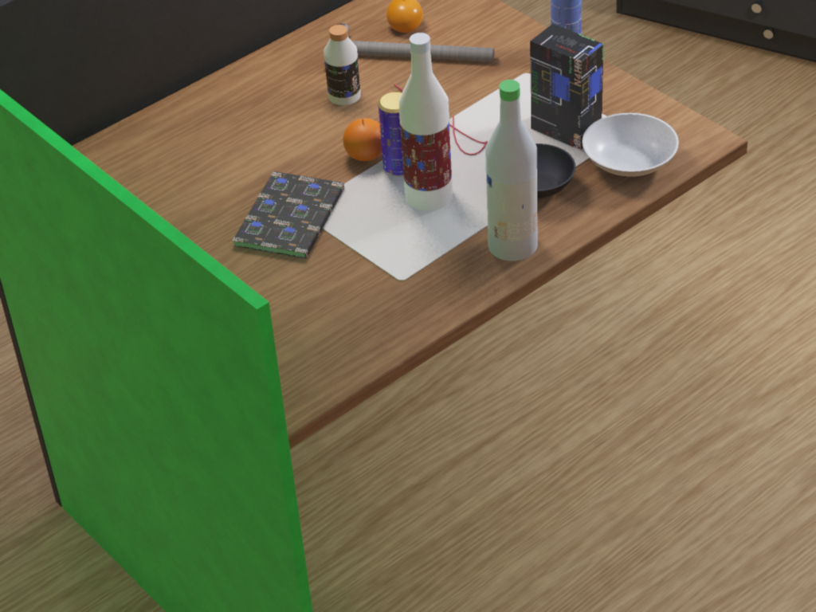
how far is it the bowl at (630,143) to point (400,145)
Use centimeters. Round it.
~38 cm
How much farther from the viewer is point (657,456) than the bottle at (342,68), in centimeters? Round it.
~48 cm
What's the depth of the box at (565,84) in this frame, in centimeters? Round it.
~296 cm
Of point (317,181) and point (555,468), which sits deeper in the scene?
point (555,468)
